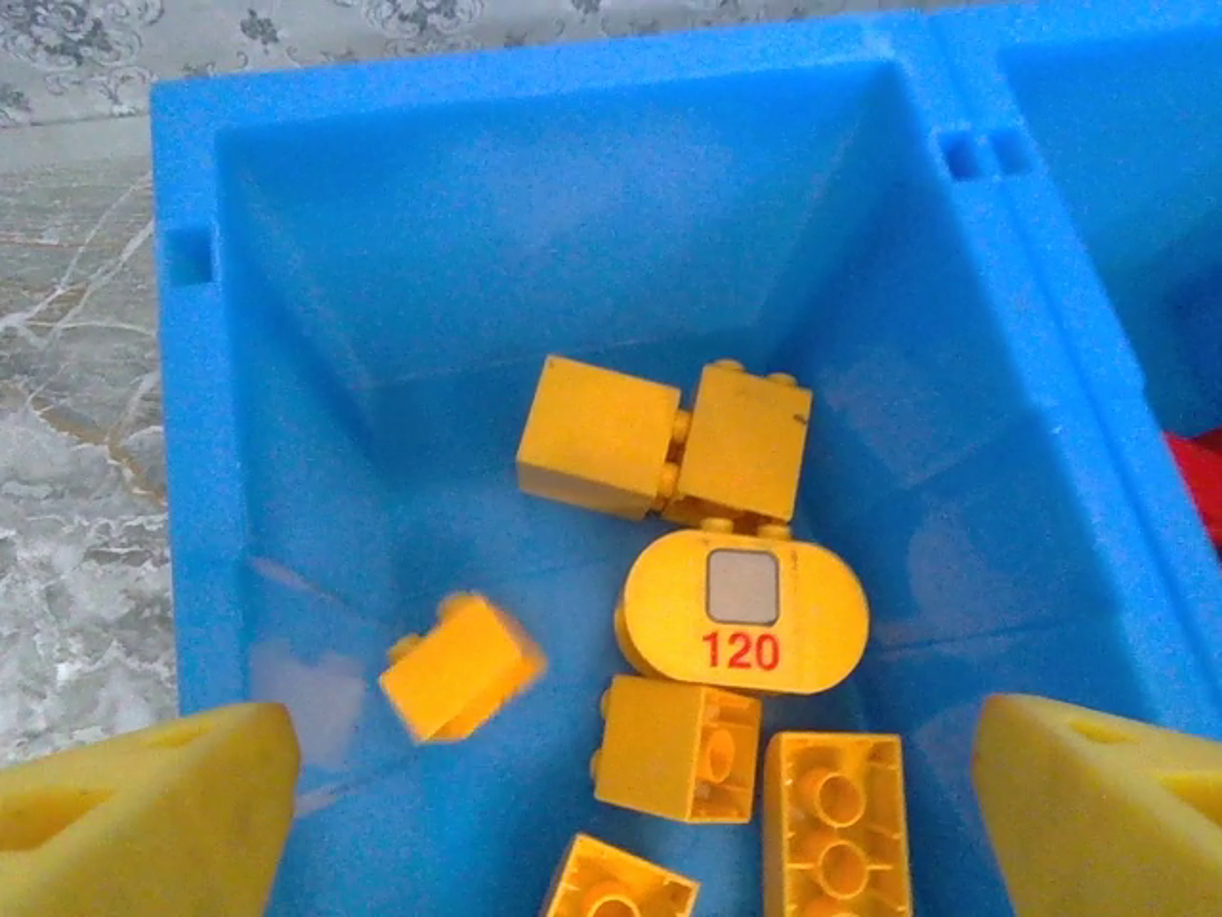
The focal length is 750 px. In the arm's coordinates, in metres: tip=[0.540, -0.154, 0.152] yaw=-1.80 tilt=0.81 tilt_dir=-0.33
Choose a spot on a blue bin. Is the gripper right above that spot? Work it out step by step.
Blue bin: pixel (871, 209)
Spot straight below the gripper: (586, 741)
Gap right in the picture ~ 0.056 m
Gap up in the picture ~ 0.111 m
Picture right, in the arm's axes = (cos(yaw), sin(yaw)) = (cos(-1.80), sin(-1.80)) = (-0.227, -0.974)
Picture up, in the arm's axes = (-sin(yaw), cos(yaw)) = (0.974, -0.227)
Move = gap right * picture right + gap up * picture up = 0.056 * (-0.227, -0.974) + 0.111 * (0.974, -0.227) = (0.095, -0.080) m
Target = tip + move = (0.540, -0.154) + (0.095, -0.080) = (0.635, -0.234) m
Length of the move = sqrt(0.095**2 + (-0.080)**2) = 0.124 m
Lined up (within 0.02 m)? 0.124 >= 0.02, so no
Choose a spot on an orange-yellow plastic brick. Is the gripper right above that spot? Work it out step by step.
Orange-yellow plastic brick: pixel (833, 784)
Spot straight below the gripper: (586, 741)
Gap right in the picture ~ 0.062 m
Gap up in the picture ~ -0.010 m
Picture right, in the arm's axes = (cos(yaw), sin(yaw)) = (cos(-1.80), sin(-1.80)) = (-0.227, -0.974)
Picture up, in the arm's axes = (-sin(yaw), cos(yaw)) = (0.974, -0.227)
Move = gap right * picture right + gap up * picture up = 0.062 * (-0.227, -0.974) + (-0.010) * (0.974, -0.227) = (-0.024, -0.058) m
Target = tip + move = (0.540, -0.154) + (-0.024, -0.058) = (0.516, -0.212) m
Length of the move = sqrt((-0.024)**2 + (-0.058)**2) = 0.063 m
Lined up (within 0.02 m)? 0.063 >= 0.02, so no
